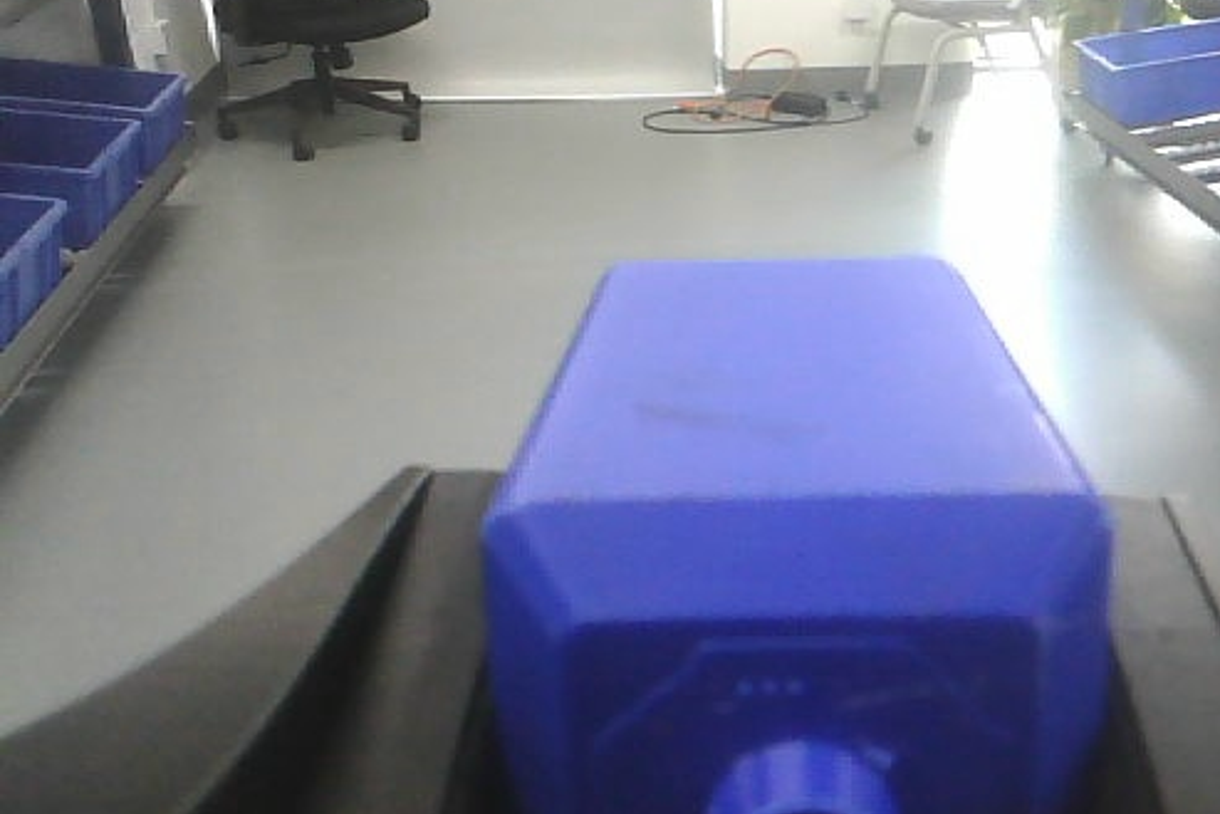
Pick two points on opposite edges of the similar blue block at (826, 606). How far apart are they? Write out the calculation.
Actual size ≈ 4.1 cm
Endpoints: (488, 606), (1104, 606)
Size in the image = 1104 - 488 = 616 px
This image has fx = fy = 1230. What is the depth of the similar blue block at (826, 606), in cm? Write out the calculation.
Depth = focal length · actual size / size in the image = 1230 · 4.1 / 616 = 8.2 cm
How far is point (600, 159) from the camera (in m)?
3.56
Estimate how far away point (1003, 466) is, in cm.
8.6
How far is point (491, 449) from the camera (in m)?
2.11
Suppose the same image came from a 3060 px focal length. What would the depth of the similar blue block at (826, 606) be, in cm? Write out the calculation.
Depth = focal length · actual size / size in the image = 3060 · 4.1 / 616 = 20.4 cm
